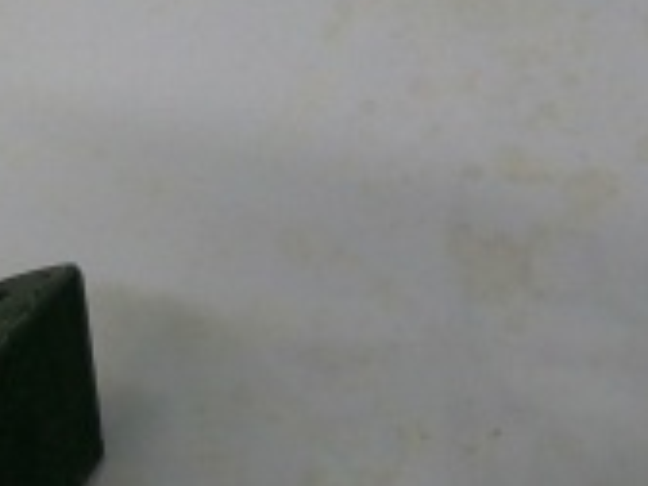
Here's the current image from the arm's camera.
1. Looking at this photo, what's the depth of the point at <156, 52> (cm)?
Roughly 13.1 centimetres
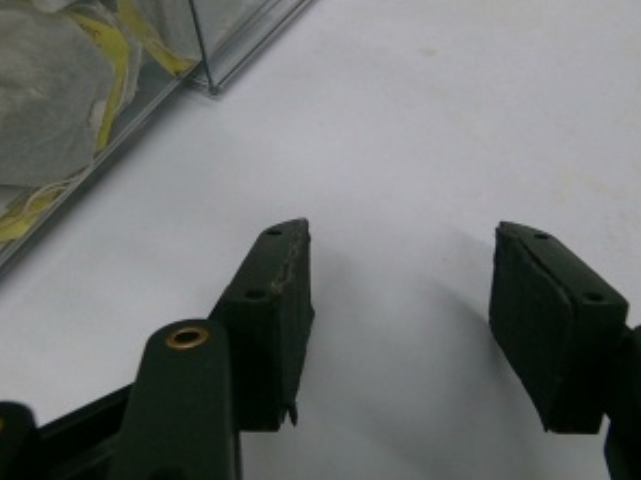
2. Looking at this photo, what's the depth of the point at <633, 255> (cm)?
Roughly 11.8 centimetres
